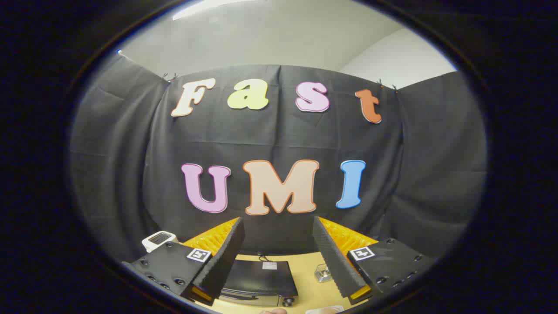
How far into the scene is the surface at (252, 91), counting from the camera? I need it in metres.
0.745m.

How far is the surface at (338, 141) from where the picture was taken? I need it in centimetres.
73.5cm.

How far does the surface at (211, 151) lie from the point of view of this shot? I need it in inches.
27.4in.

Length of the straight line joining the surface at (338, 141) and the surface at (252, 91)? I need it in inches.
23.8in.

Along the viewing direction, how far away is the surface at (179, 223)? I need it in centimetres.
65.4cm.

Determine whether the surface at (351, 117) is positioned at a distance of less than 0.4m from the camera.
No.

